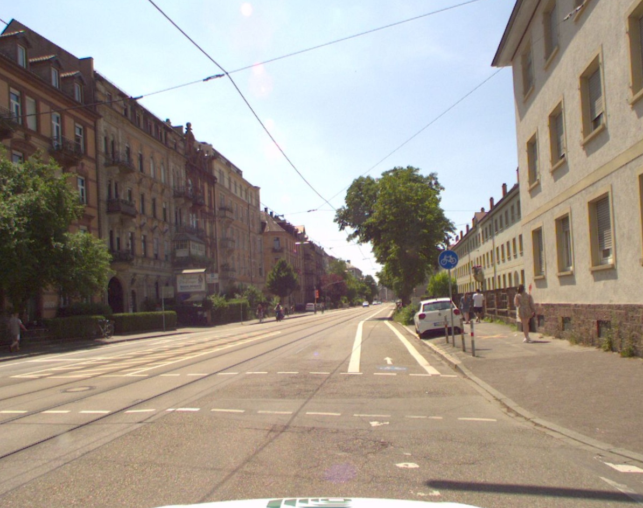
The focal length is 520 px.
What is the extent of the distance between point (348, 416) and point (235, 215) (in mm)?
66363

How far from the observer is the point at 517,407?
7.56 meters

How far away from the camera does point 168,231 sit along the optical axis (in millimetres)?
49646

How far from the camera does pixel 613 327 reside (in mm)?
11415

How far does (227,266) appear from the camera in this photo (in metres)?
66.7

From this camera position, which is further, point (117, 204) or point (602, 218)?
point (117, 204)

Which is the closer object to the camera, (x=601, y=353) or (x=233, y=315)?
(x=601, y=353)

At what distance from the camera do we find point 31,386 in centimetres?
1136

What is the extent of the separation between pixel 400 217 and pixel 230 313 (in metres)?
19.5

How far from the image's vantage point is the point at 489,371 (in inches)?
429

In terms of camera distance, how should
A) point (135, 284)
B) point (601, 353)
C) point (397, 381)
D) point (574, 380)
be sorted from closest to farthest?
point (574, 380)
point (397, 381)
point (601, 353)
point (135, 284)

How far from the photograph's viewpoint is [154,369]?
13.2 m

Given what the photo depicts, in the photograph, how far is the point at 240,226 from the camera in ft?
242

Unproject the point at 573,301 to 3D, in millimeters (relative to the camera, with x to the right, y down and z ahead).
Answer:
(6743, 1304, 14308)

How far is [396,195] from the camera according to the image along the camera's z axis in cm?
3681

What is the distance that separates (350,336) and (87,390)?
13239 mm

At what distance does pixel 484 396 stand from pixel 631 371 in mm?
2779

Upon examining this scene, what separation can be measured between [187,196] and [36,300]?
23232 millimetres

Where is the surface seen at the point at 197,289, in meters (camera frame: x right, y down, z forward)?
(-10.55, 3.01, 43.29)

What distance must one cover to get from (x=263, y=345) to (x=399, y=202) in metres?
19.9

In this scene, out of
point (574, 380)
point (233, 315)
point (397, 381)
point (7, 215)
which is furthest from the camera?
point (233, 315)

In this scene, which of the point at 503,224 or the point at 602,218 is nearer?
the point at 602,218

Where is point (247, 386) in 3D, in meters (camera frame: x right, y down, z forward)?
(-1.42, 2.49, 9.64)
